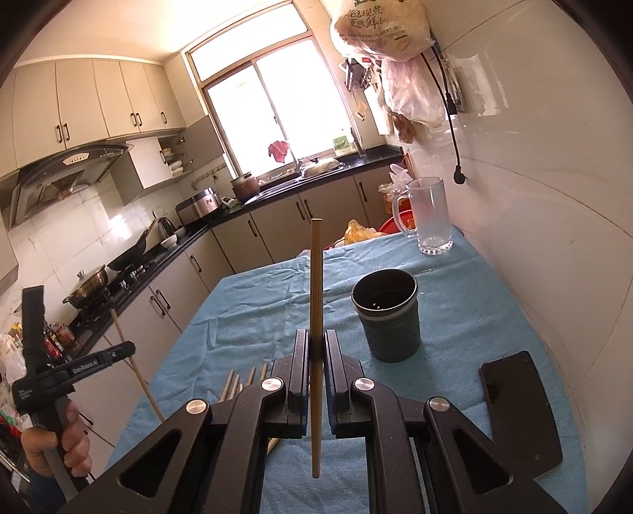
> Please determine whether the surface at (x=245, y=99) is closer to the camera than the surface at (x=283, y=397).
no
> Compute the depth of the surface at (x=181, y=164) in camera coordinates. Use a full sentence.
The surface at (x=181, y=164) appears at a camera distance of 194.5 centimeters.
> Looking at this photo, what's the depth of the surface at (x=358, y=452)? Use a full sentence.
The camera's distance to the surface at (x=358, y=452) comes out to 20.6 centimeters.
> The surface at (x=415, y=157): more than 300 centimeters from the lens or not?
no
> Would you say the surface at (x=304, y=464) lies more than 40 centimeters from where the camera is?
no
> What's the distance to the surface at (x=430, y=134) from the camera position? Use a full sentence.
In camera coordinates, the surface at (x=430, y=134) has a depth of 70.8 centimeters.
